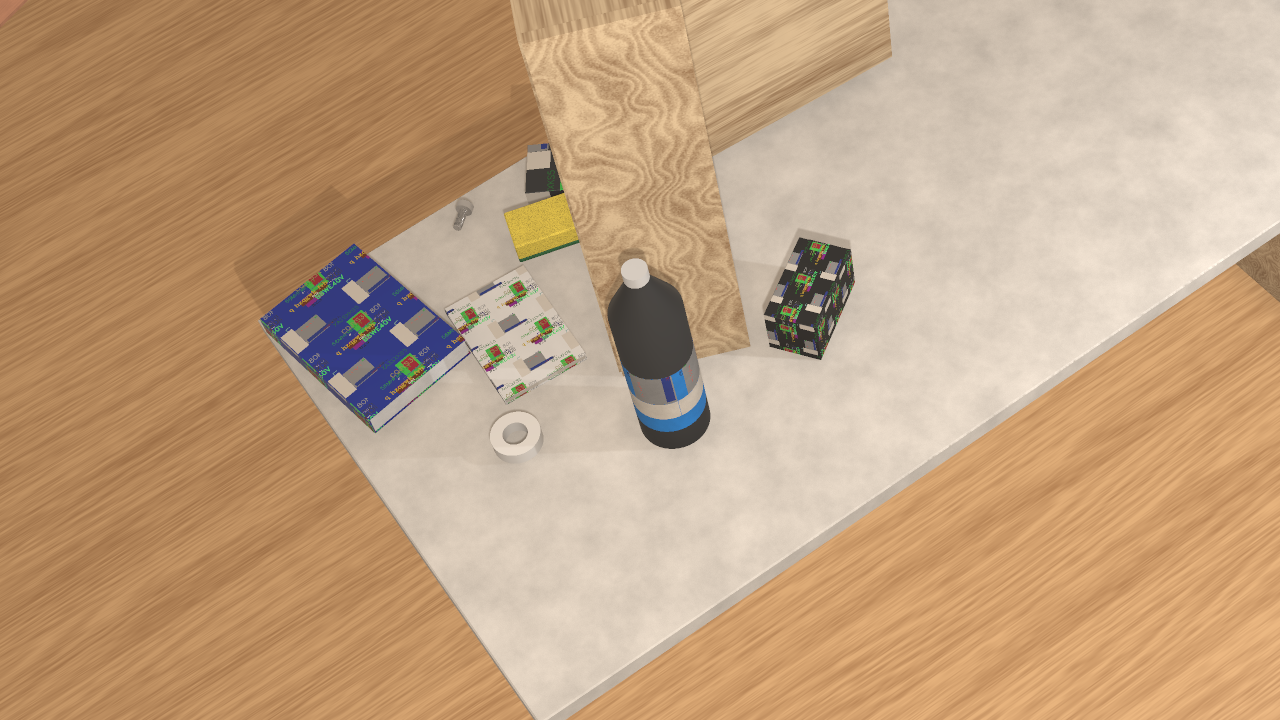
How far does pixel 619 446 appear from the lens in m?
2.444

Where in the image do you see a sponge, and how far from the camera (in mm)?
(541,227), 2612 mm

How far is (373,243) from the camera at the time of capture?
3.494 m

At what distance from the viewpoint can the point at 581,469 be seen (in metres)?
2.435

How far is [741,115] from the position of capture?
2.643 meters

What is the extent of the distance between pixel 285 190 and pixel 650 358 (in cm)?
151.1

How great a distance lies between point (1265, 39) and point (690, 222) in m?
0.890

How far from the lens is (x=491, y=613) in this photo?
7.690ft

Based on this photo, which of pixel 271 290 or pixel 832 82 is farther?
pixel 271 290

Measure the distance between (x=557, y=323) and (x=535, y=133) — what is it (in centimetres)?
109.0

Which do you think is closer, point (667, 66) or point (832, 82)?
point (667, 66)

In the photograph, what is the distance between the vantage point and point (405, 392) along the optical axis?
251.2 centimetres

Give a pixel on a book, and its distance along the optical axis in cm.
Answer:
[365,337], 256.2 cm

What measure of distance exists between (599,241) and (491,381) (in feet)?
1.069

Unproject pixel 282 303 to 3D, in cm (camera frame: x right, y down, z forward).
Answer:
(-46.9, -7.4, 261.5)

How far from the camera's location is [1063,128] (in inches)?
102.66

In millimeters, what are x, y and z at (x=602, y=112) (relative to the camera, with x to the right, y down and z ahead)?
(-40, -261, 2103)

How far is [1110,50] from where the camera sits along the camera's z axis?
8.754 feet
